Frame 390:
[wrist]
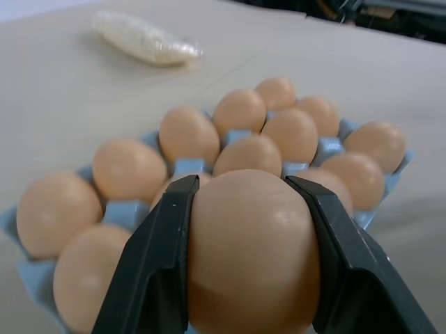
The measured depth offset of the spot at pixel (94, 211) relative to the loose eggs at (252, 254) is eight centimetres.
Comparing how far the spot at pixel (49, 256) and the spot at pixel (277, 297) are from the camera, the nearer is the spot at pixel (277, 297).
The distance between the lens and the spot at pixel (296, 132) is nineteen centimetres.
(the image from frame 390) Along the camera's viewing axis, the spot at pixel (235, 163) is sixteen centimetres out.
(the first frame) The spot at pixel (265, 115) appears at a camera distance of twenty-two centimetres.
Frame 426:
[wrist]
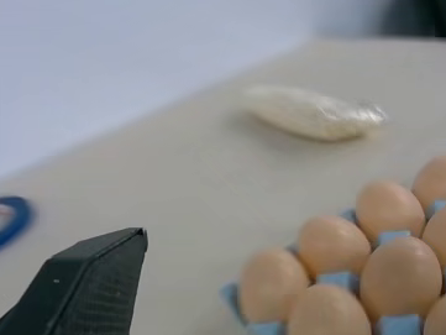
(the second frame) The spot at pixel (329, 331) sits twenty-one centimetres from the camera.
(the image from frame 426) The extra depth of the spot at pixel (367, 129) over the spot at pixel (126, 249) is thirty-eight centimetres.
